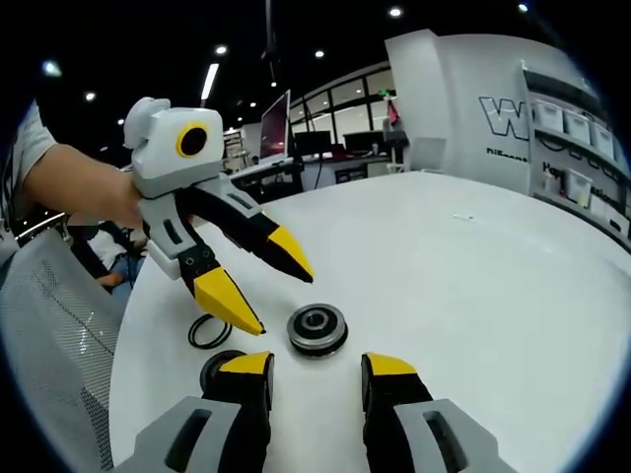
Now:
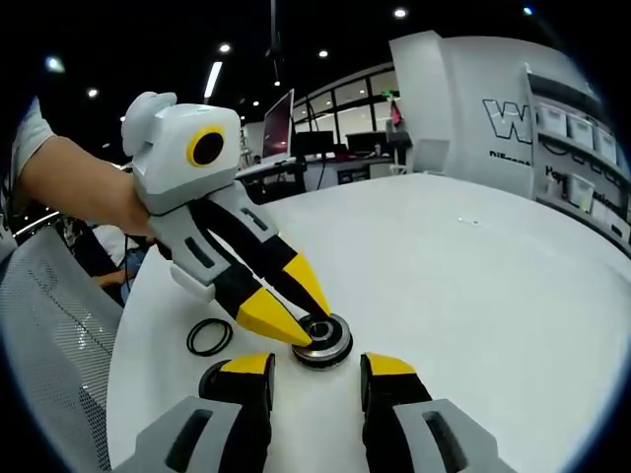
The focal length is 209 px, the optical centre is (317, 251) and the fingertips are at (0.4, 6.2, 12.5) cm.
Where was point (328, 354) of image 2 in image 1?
[324, 342]
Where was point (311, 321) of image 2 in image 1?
[307, 312]
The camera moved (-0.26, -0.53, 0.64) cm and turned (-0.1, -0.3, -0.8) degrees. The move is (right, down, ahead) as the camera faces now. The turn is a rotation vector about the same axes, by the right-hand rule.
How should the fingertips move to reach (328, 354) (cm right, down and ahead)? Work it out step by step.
Match in image 1: (324, 342)
Lens distortion: too large to triangulate
Depth by eye ≈ 11.9 cm
Right of the camera ≈ 0.7 cm
Down from the camera ≈ 6.4 cm
Offset = (right, down, depth) − fingertips = (0.7, 6.4, 11.9) − (0.4, 6.2, 12.5) = (0.3, 0.2, -0.6) cm
Between the fingers? yes
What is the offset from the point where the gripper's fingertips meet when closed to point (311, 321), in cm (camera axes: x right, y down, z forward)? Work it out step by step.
Match in image 1: (307, 312)
Lens distortion: small
Without the rotation = (307, 312) rotated by (0.1, 0.3, 0.8) degrees = (307, 311)
Disparity in y = 311 − 321 = -10 px
Pixels from centre = 311 − 251 = 60 px
Depth = (focal length × move down − pixels from centre × move ahead) ÷ disparity = (209 × (-0.53) − 60 × 0.64) ÷ (-10) = (-110.77 − 38.4) ÷ (-10) = -149.17 ÷ (-10) = 14.9 cm
Right of the camera ≈ -0.5 cm
Down from the camera ≈ 5.2 cm
Offset = (right, down, depth) − fingertips = (-0.5, 5.2, 14.9) − (0.4, 6.2, 12.5) = (-0.9, -1.0, 2.4) cm
Between the fingers? no
